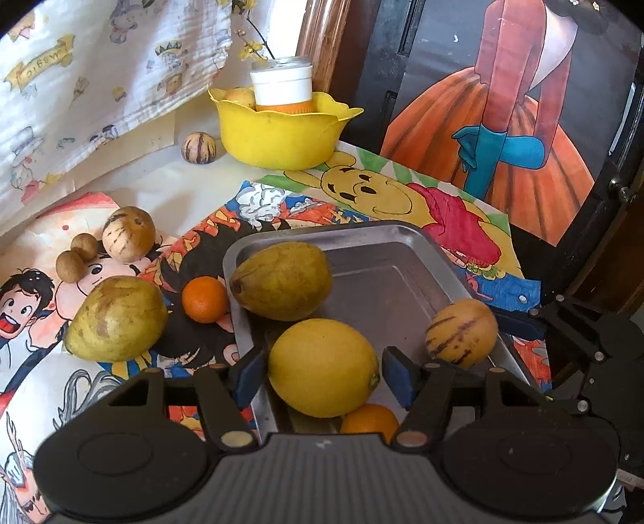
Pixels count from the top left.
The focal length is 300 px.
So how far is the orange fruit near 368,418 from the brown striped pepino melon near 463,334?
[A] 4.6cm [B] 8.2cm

B

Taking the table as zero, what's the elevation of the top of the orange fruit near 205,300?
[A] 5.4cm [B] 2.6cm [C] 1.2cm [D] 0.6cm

B

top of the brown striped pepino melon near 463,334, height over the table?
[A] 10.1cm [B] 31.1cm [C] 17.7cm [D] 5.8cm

D

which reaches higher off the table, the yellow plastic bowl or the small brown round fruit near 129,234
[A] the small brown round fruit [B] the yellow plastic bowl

B

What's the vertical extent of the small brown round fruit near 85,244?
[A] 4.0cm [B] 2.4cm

B

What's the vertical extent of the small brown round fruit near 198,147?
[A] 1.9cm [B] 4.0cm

B

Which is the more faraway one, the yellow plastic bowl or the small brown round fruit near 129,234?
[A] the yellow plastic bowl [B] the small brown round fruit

A

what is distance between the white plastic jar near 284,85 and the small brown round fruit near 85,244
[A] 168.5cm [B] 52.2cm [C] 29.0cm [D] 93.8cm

C

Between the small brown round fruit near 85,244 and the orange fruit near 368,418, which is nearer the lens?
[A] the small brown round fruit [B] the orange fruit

B

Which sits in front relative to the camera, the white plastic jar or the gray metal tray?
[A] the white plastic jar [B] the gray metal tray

B

